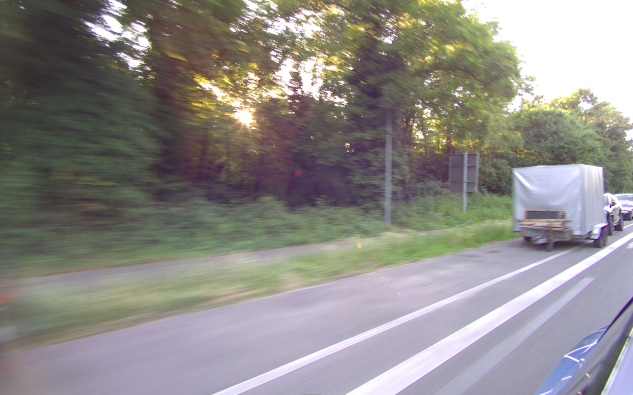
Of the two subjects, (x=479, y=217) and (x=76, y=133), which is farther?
(x=479, y=217)

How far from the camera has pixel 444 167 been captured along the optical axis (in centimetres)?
3248

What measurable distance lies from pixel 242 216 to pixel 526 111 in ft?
137

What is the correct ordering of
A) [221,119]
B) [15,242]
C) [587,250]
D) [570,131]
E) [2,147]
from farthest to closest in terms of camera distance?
[570,131]
[221,119]
[587,250]
[2,147]
[15,242]

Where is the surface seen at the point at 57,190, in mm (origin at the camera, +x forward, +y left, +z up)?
(8199, 6389, 75)

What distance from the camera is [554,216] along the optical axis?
9658 mm

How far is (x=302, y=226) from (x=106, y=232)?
6.04 metres

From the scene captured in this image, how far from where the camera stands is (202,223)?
10094mm

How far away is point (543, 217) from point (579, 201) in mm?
981

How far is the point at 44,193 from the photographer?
314 inches

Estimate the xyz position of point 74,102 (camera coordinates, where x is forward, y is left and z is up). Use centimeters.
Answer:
(786, 571, 211)

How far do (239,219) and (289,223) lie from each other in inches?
69.0

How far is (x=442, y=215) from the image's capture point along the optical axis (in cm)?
1831

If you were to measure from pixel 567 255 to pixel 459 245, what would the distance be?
2.56m

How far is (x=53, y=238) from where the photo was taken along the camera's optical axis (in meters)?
7.47

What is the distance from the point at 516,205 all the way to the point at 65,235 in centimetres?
1254

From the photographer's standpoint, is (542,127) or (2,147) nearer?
(2,147)

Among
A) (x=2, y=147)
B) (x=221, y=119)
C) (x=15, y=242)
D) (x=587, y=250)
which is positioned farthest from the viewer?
(x=221, y=119)

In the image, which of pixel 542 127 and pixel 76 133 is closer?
pixel 76 133

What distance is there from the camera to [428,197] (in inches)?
768

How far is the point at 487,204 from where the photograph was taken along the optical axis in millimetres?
23781

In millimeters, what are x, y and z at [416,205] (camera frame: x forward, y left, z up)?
(17948, -5735, -628)

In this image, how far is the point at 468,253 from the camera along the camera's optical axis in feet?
28.3
